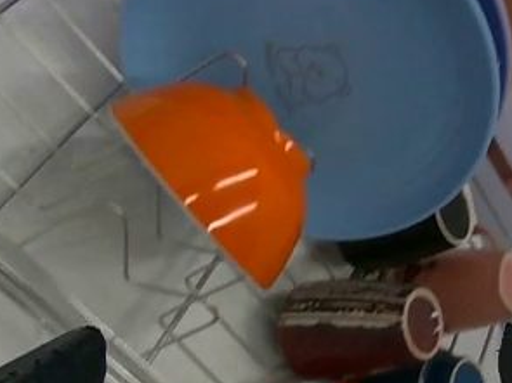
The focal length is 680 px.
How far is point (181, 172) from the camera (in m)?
0.28
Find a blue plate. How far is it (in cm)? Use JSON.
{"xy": [358, 26], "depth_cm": 33.5}
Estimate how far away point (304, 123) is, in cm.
37.7
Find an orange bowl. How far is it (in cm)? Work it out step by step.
Location: (214, 144)
Edges: (161, 86), (299, 238)
Span in pixels = sqrt((299 - 161)**2 + (238 - 86)**2) = 205 px
True span ~ 9.2 cm
Distance = focal length * true span / span in pixels = 680 * 9.2 / 205 = 30.5 cm
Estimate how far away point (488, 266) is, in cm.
47.4
